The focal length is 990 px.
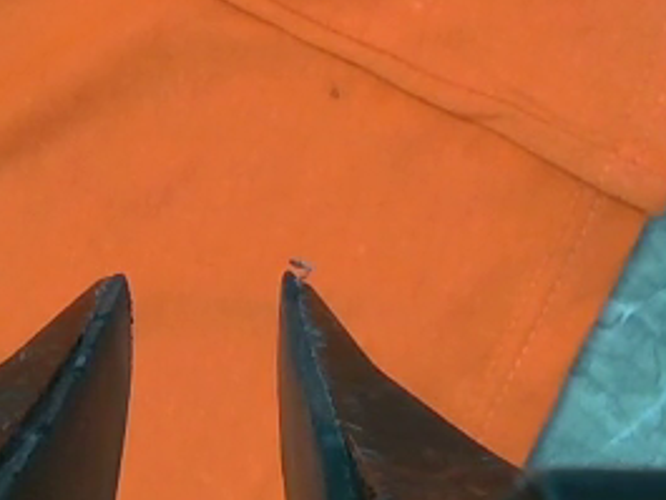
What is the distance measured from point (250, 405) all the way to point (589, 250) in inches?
4.04

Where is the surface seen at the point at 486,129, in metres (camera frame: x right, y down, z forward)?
(0.041, -0.033, 0.270)

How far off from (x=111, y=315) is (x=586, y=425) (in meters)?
0.177

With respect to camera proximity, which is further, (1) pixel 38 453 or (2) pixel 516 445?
(2) pixel 516 445

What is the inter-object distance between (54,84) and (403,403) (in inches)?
8.65

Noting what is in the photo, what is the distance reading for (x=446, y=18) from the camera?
0.881ft

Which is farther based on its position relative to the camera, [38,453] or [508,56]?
[508,56]

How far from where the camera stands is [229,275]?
11.16 inches

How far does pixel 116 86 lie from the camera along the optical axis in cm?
28.5

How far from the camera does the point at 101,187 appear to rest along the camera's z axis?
0.947ft

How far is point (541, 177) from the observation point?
0.878 feet

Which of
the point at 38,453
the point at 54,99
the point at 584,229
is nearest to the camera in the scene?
the point at 38,453

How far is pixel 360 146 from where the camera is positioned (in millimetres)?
276

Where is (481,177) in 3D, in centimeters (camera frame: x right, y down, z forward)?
(3.9, -2.0, 27.0)

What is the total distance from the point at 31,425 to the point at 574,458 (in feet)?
0.684

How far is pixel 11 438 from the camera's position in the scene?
0.283ft

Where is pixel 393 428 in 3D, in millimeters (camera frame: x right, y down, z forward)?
(5, 16, 92)

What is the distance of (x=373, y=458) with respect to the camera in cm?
8.3

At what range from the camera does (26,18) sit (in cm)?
28.9

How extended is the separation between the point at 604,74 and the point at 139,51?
12.9 cm

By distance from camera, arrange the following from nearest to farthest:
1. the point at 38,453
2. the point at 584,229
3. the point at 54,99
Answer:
1. the point at 38,453
2. the point at 584,229
3. the point at 54,99

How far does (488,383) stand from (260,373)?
6.3 cm

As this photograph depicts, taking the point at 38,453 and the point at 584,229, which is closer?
the point at 38,453
